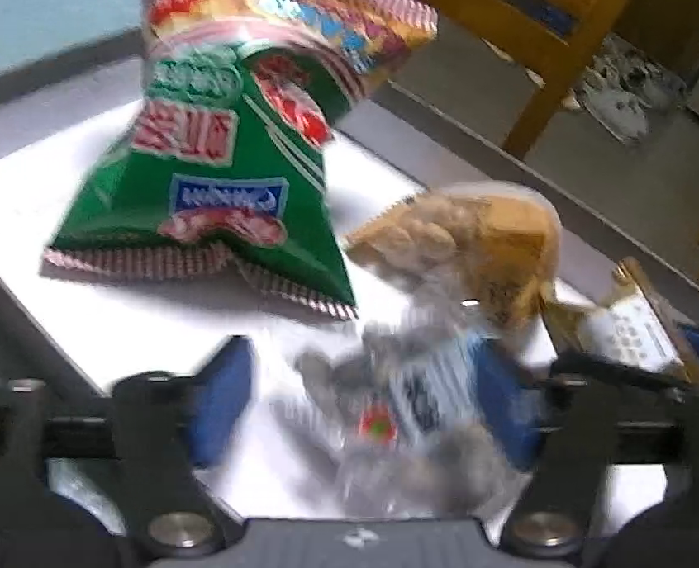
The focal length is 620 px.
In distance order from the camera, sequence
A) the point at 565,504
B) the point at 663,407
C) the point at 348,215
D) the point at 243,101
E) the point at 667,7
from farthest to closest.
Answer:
the point at 667,7, the point at 348,215, the point at 243,101, the point at 663,407, the point at 565,504

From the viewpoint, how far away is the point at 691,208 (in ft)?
7.88

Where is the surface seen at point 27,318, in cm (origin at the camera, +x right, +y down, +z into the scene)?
(-9.6, 1.3, 16.6)

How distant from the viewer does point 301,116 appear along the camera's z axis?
0.19 m

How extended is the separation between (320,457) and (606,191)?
90.26 inches

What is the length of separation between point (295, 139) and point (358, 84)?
33 mm

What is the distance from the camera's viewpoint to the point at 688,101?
10.662ft

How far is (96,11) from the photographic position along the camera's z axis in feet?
1.12

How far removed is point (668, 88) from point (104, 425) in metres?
3.77

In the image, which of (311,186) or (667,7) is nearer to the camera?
(311,186)

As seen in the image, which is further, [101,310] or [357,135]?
[357,135]

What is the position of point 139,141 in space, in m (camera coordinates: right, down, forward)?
(-0.067, -0.044, 0.182)

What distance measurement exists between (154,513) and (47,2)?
1.235ft

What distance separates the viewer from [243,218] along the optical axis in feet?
0.65

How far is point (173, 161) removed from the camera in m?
0.19

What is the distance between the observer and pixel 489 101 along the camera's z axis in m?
2.20

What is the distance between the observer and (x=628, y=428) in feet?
0.28

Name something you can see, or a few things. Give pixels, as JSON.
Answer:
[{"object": "clear blue-labelled packet", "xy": [415, 404]}]
